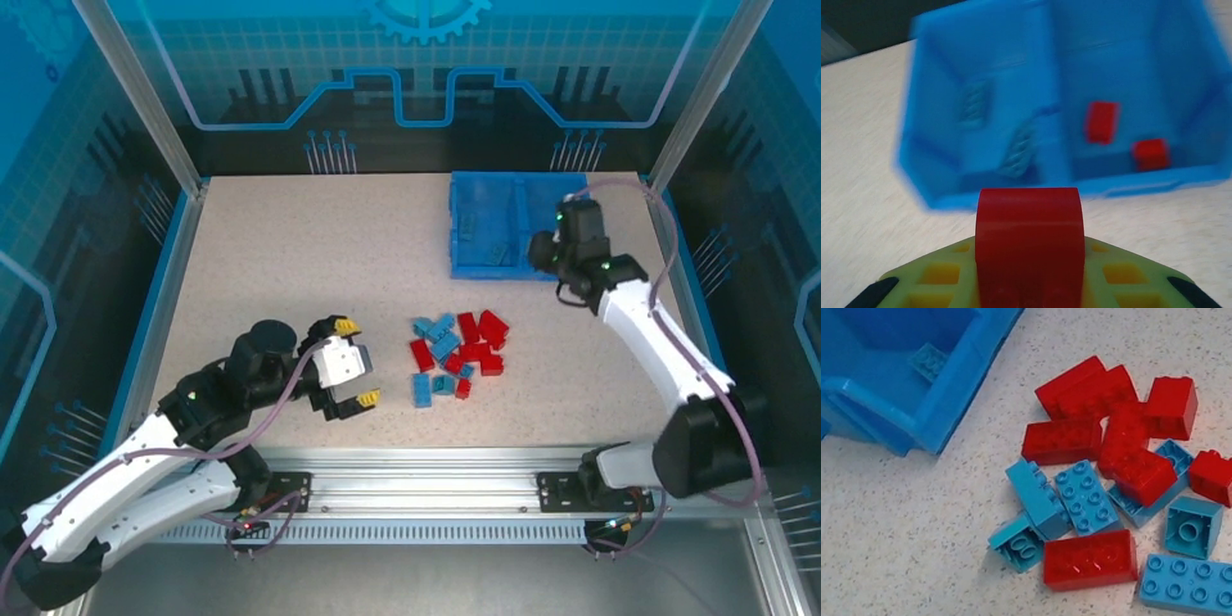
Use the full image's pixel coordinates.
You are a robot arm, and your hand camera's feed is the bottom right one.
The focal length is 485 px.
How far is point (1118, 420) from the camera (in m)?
0.395
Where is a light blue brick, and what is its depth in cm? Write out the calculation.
Position in the image: (927, 363)
Opposite edges: (919, 373), (938, 350)
Size in pixels = √((938 − 919)² + (373 − 350)²) = 30 px
Physical size ≈ 3.3 cm
Distance = focal length × physical size / size in pixels = 485 × 3.3 / 30 = 53.4 cm
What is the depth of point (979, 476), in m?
0.441
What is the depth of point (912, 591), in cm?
39.9
